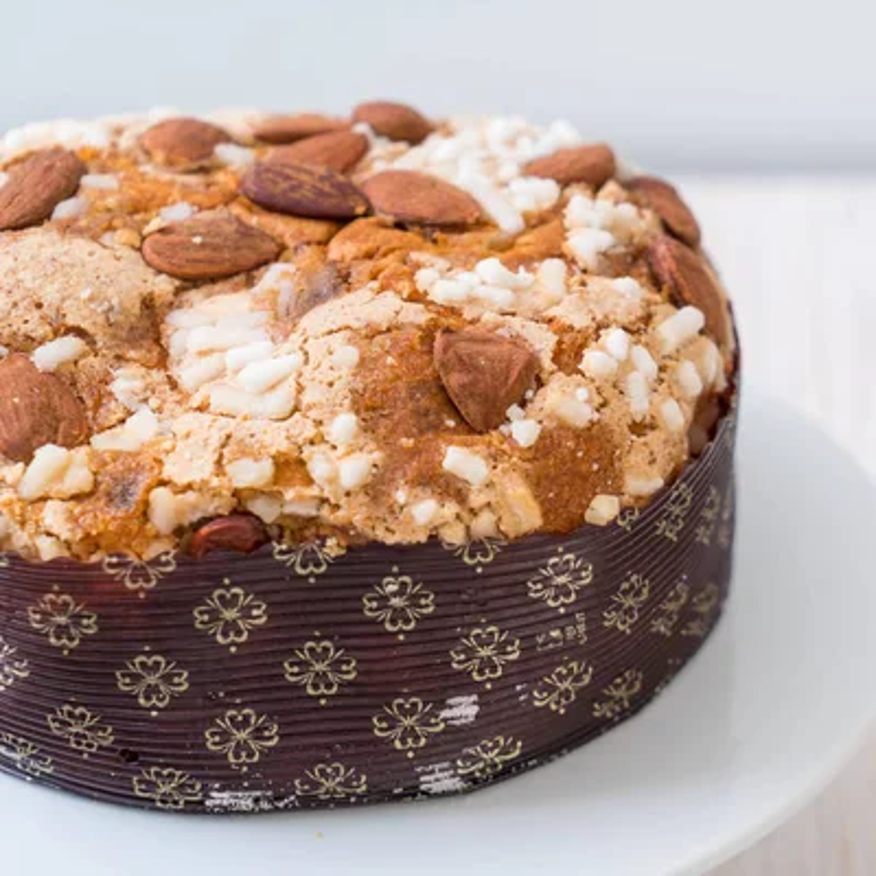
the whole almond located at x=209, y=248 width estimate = 1.1 cm.
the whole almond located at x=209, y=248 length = 2.3 cm.
